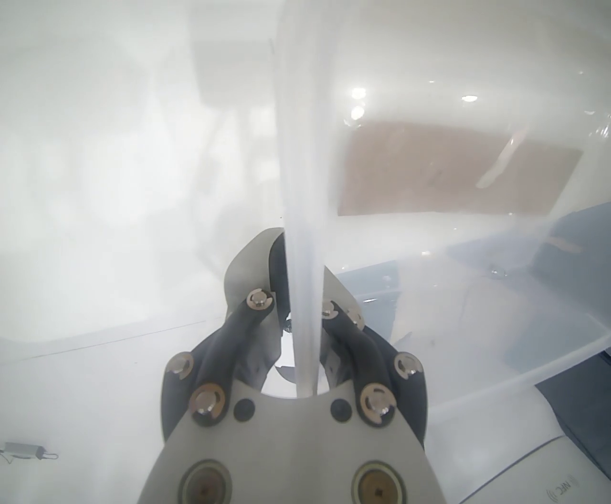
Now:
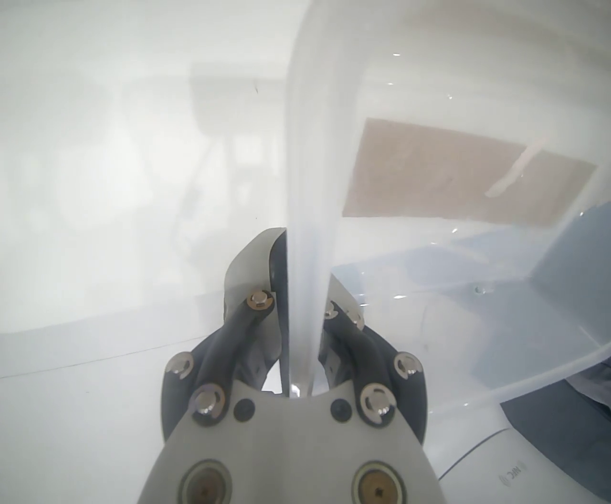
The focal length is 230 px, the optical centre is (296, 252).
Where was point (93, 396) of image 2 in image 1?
[125, 391]
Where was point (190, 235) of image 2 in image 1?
[203, 233]
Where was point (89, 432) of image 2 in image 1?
[125, 421]
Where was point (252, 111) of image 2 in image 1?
[267, 70]
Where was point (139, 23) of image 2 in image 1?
out of view
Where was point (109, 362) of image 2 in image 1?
[136, 360]
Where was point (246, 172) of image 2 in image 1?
[264, 153]
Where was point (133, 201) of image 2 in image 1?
[135, 198]
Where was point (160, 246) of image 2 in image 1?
[172, 247]
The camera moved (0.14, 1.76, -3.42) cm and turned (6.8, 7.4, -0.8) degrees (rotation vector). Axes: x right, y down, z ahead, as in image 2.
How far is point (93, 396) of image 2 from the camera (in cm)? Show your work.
In image 1: (125, 391)
Lens distortion: too large to triangulate
Depth by eye ≈ 21.3 cm
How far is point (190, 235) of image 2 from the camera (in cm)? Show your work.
In image 1: (203, 233)
Lens distortion: small
Without the rotation = (203, 233) rotated by (-6.8, -7.4, 0.8) degrees = (167, 258)
Parallax in x = 167 - 190 = -23 px
Pixels from centre = 167 - 296 = -129 px
Depth = (focal length × move right - pixels from centre × move ahead) / parallax = (230 × 0.14 - (-129) × (-3.42)) / (-23) = (32.2 - 441.18) / (-23) = -408.98 / (-23) = 17.8 cm
